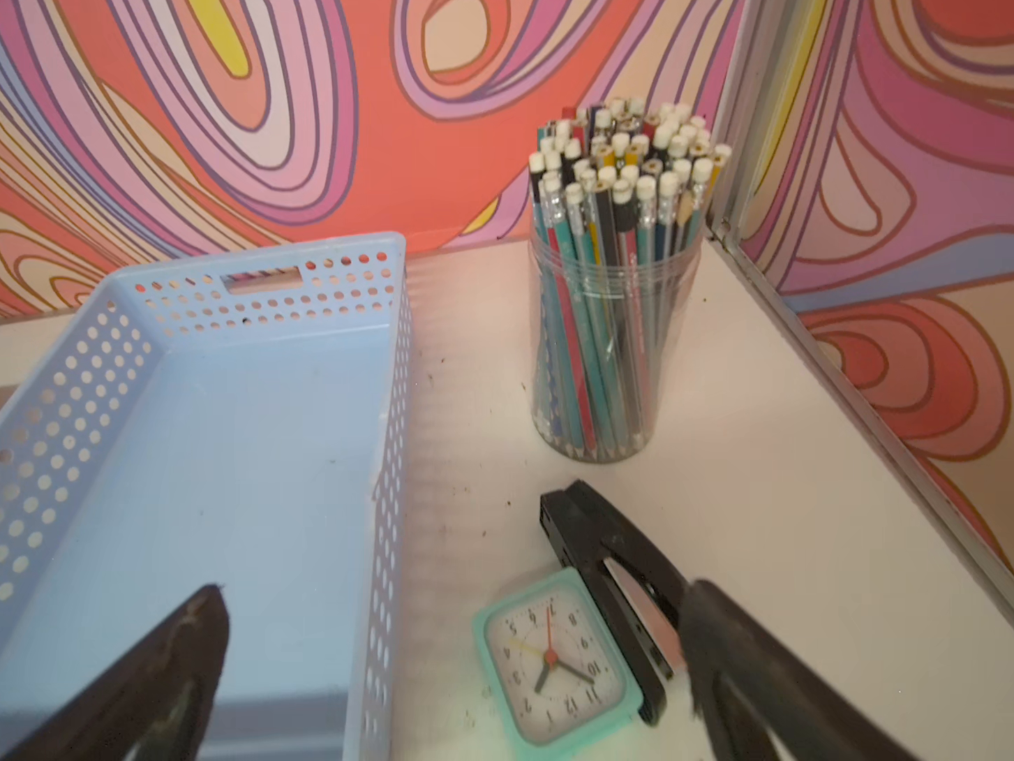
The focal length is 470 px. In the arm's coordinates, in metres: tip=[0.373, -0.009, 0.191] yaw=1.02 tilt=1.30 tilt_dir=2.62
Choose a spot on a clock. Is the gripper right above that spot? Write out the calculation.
Clock: pixel (552, 655)
Where the gripper would land: below the picture
Offset right in the picture: about 0.028 m
Offset up in the picture: about 0.033 m
Picture right, in the arm's axes = (cos(yaw), sin(yaw)) = (cos(1.02), sin(1.02)) = (0.523, 0.852)
Picture up, in the arm's axes = (-sin(yaw), cos(yaw)) = (-0.852, 0.523)
Move = offset right * picture right + offset up * picture up = 0.028 * (0.523, 0.852) + 0.033 * (-0.852, 0.523) = (-0.013, 0.041) m
New position = tip + move = (0.373, -0.009) + (-0.013, 0.041) = (0.360, 0.032) m
Distance to move = sqrt((-0.013)^2 + 0.041^2) = 0.043 m
Lined up (within 0.02 m)? 0.043 >= 0.02, so no
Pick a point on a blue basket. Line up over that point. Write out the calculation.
Blue basket: pixel (28, 475)
Where the gripper would land: below the picture
Offset right in the picture: about -0.293 m
Offset up in the picture: about 0.130 m
Picture right, in the arm's axes = (cos(yaw), sin(yaw)) = (cos(1.02), sin(1.02)) = (0.523, 0.852)
Picture up, in the arm's axes = (-sin(yaw), cos(yaw)) = (-0.852, 0.523)
Move = offset right * picture right + offset up * picture up = -0.293 * (0.523, 0.852) + 0.130 * (-0.852, 0.523) = (-0.264, -0.182) m
New position = tip + move = (0.373, -0.009) + (-0.264, -0.182) = (0.109, -0.191) m
Distance to move = sqrt((-0.264)^2 + (-0.182)^2) = 0.321 m
Already lined up (within 0.02 m)? 0.321 >= 0.02, so no
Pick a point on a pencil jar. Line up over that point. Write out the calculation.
Pencil jar: pixel (609, 329)
Where the gripper would land: below the picture
Offset right in the picture: about 0.069 m
Offset up in the picture: about 0.141 m
Picture right, in the arm's axes = (cos(yaw), sin(yaw)) = (cos(1.02), sin(1.02)) = (0.523, 0.852)
Picture up, in the arm's axes = (-sin(yaw), cos(yaw)) = (-0.852, 0.523)
Move = offset right * picture right + offset up * picture up = 0.069 * (0.523, 0.852) + 0.141 * (-0.852, 0.523) = (-0.084, 0.133) m
New position = tip + move = (0.373, -0.009) + (-0.084, 0.133) = (0.289, 0.124) m
Distance to move = sqrt((-0.084)^2 + 0.133^2) = 0.157 m
Already lined up (within 0.02 m)? 0.157 >= 0.02, so no
